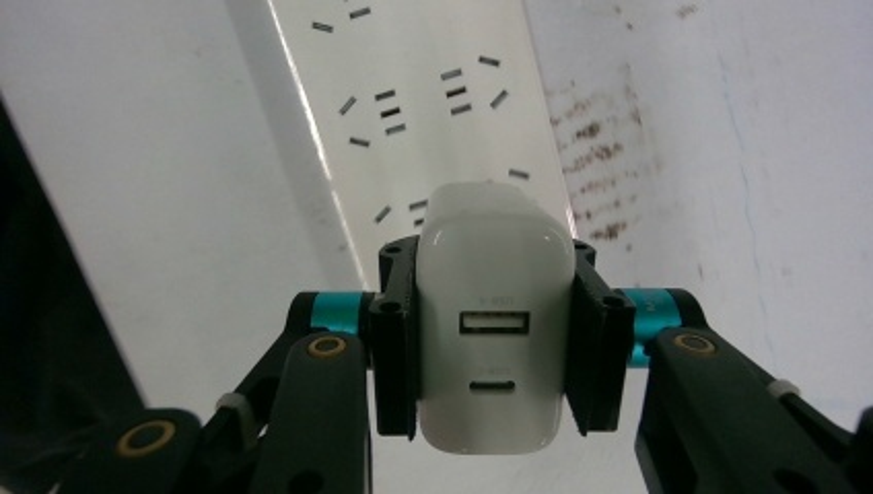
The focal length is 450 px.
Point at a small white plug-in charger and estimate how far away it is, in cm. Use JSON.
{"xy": [495, 256], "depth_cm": 8.2}
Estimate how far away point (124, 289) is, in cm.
20.9
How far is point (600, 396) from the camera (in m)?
0.080
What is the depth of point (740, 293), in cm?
20.5
